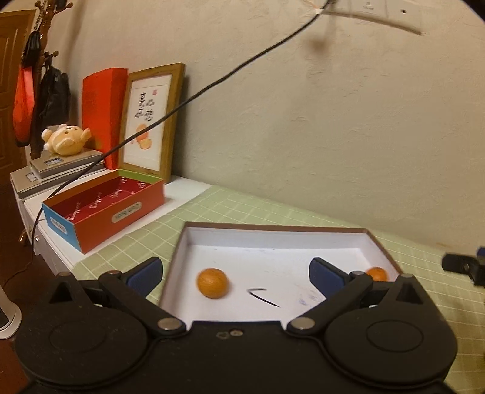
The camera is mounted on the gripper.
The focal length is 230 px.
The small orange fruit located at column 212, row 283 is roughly 0.04 metres across.
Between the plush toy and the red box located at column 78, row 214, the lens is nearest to the red box.
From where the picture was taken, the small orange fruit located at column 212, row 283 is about 0.26 metres away.
